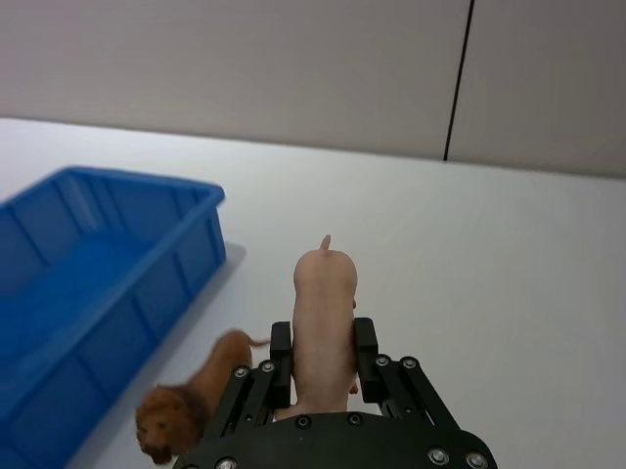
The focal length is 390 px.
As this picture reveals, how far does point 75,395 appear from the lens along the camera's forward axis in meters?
0.213

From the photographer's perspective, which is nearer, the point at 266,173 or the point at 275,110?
the point at 266,173

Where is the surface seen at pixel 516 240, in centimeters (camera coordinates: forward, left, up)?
(35.6, -19.1, -0.5)

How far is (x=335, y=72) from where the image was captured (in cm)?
47.3

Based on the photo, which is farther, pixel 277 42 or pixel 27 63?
pixel 27 63

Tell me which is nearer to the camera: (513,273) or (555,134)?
(513,273)

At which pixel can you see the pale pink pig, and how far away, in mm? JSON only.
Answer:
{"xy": [323, 304], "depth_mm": 165}

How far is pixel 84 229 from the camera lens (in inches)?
15.19

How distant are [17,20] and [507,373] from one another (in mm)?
756

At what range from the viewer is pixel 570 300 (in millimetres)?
299

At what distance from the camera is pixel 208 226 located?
12.52 inches

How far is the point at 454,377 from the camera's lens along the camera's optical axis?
10.06 inches

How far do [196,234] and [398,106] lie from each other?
307 millimetres

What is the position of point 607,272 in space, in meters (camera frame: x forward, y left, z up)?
(0.317, -0.246, -0.031)

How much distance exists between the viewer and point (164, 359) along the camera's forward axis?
27.4 centimetres

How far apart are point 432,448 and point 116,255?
1.121ft

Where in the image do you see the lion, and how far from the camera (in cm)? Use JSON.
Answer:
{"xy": [187, 411], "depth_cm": 17.8}

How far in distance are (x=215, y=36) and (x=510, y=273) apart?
440 millimetres

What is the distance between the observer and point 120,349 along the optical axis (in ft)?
0.794
